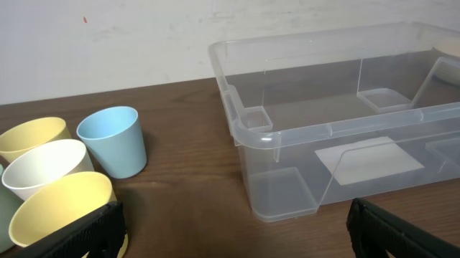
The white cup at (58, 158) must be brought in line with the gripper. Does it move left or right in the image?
right
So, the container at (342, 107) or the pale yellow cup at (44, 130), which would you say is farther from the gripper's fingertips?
container
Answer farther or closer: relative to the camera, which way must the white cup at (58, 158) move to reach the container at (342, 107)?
farther
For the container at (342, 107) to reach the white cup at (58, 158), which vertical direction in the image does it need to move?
down
